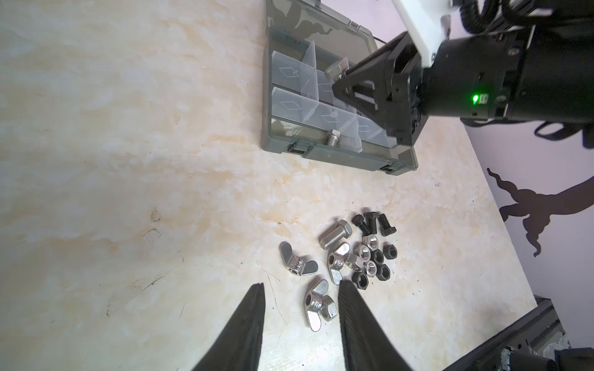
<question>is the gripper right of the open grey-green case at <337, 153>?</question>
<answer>nope</answer>
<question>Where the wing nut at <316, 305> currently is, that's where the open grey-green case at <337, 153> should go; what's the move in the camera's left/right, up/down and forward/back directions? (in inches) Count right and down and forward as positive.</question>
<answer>(-1.5, 7.1, -2.5)</answer>
